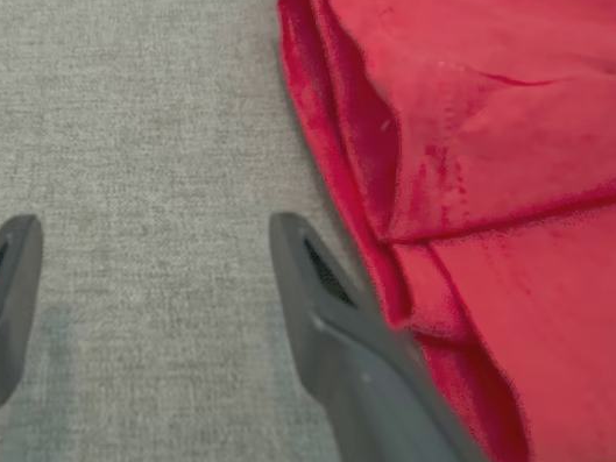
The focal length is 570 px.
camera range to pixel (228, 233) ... 13.0 centimetres
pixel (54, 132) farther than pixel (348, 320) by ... 5.3 centimetres
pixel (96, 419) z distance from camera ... 10.5 centimetres
